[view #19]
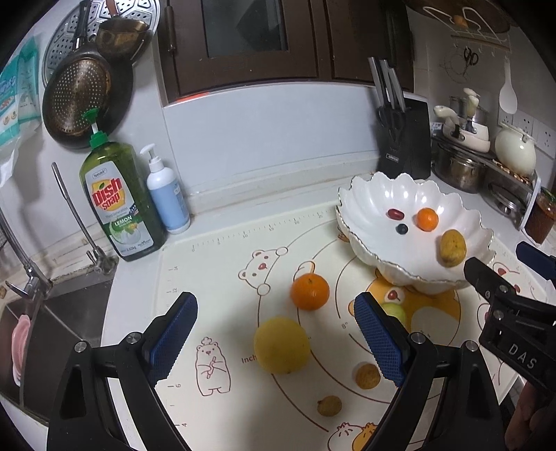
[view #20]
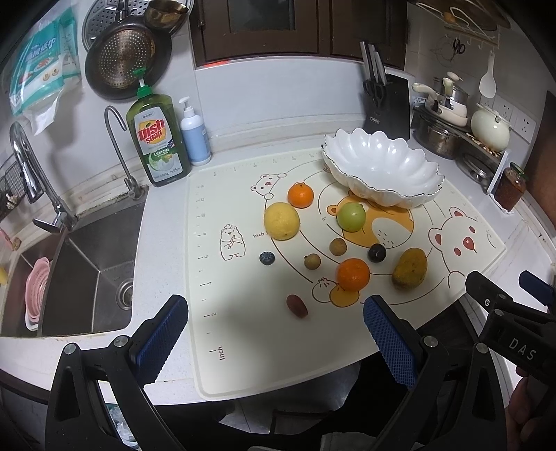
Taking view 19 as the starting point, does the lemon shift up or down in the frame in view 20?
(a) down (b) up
b
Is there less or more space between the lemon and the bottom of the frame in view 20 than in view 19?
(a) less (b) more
b
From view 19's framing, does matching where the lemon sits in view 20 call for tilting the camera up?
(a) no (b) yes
a
